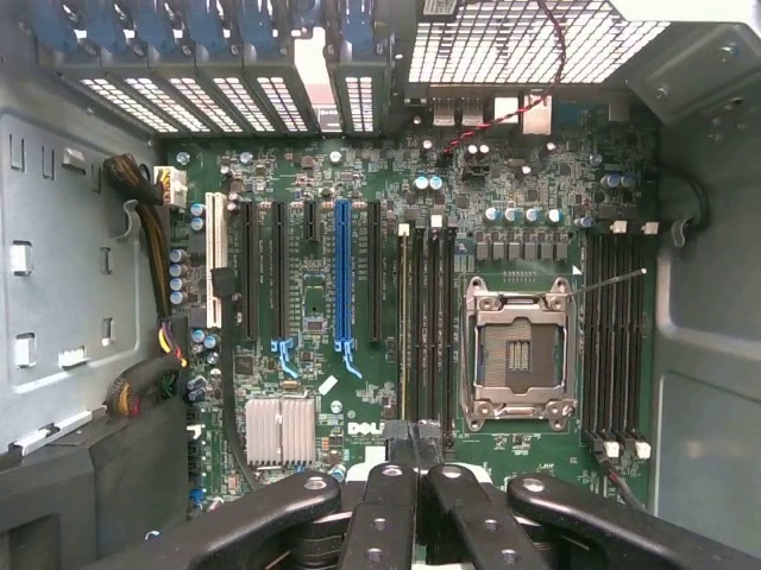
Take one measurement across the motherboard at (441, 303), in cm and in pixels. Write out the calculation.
Actual size ≈ 32.0 cm
Opposite edges: (174, 307), (653, 300)
Size in the image = √((653 - 174)² + (307 - 300)²) = 479 px
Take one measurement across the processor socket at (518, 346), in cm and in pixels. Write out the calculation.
Actual size ≈ 8.3 cm
Opposite edges: (518, 292), (518, 418)
Size in the image = 418 - 292 = 126 px
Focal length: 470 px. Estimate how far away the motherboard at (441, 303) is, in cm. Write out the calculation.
Depth = focal length · actual size / size in the image = 470 · 32.0 / 479 = 31.4 cm
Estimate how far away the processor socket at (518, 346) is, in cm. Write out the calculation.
Depth = focal length · actual size / size in the image = 470 · 8.3 / 126 = 31.0 cm
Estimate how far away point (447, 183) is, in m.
0.307
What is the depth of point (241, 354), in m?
0.312
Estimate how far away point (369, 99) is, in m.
0.239
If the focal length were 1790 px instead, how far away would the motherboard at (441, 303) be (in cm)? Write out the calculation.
Depth = focal length · actual size / size in the image = 1790 · 32.0 / 479 = 119.6 cm
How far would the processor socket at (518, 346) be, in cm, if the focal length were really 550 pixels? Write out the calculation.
Depth = focal length · actual size / size in the image = 550 · 8.3 / 126 = 36.2 cm
